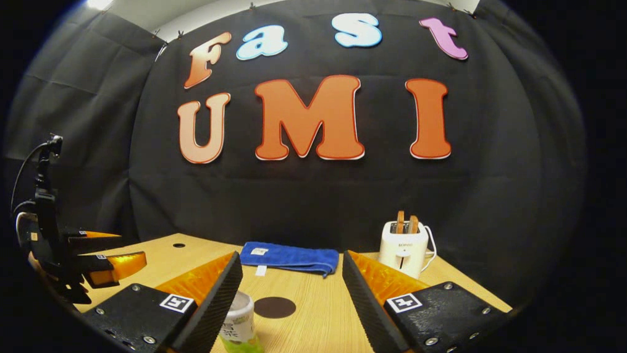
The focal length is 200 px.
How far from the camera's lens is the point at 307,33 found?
21.41 inches

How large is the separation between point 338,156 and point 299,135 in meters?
0.132

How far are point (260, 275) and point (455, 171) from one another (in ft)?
2.159

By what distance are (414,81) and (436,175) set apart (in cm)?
32.5

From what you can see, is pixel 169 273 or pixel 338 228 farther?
pixel 338 228

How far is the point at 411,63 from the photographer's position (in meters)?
0.483

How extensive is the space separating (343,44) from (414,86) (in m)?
0.282

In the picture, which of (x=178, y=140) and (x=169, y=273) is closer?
(x=169, y=273)

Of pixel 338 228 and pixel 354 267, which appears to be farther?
pixel 338 228

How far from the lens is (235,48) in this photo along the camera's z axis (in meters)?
0.606

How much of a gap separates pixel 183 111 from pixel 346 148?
0.673 meters

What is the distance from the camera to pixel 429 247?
20.97 inches

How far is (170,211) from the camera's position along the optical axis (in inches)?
27.21

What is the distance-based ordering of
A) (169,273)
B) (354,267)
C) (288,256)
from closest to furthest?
(354,267) < (169,273) < (288,256)

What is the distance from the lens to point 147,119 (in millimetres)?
676

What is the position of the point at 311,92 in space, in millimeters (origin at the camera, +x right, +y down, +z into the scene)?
(-2, -286, 546)

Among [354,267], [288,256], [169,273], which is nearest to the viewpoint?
[354,267]

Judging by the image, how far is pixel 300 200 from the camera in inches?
22.93

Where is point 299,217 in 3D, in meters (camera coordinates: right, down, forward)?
(-0.040, 0.141, 0.588)

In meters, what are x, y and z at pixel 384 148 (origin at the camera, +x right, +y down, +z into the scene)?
(0.201, -0.087, 0.524)

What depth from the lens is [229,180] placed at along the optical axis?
0.625 m

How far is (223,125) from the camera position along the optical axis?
615mm

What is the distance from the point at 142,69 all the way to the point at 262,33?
0.847m
